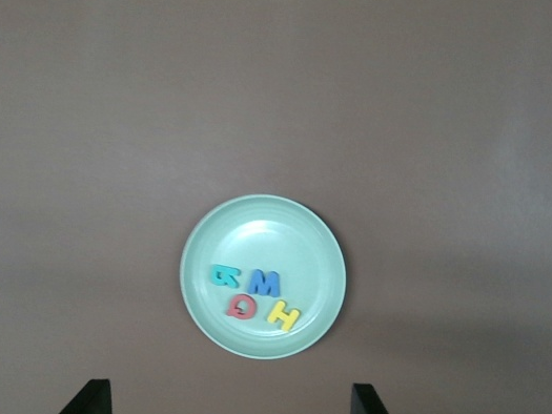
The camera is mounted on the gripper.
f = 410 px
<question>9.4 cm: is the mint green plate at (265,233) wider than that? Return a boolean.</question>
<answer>true</answer>
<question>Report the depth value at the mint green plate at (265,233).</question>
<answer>50.5 cm</answer>
